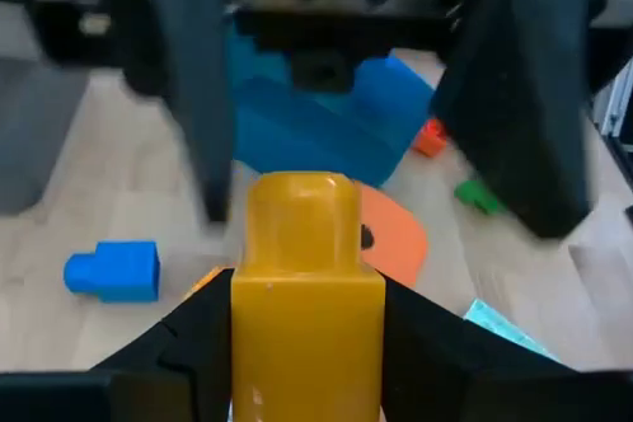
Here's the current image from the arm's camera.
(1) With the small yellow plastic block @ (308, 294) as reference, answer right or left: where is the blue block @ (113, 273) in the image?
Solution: Left.
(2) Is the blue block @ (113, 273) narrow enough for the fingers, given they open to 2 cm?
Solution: No.
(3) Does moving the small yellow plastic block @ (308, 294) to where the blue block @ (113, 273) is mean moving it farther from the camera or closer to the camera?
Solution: Farther.
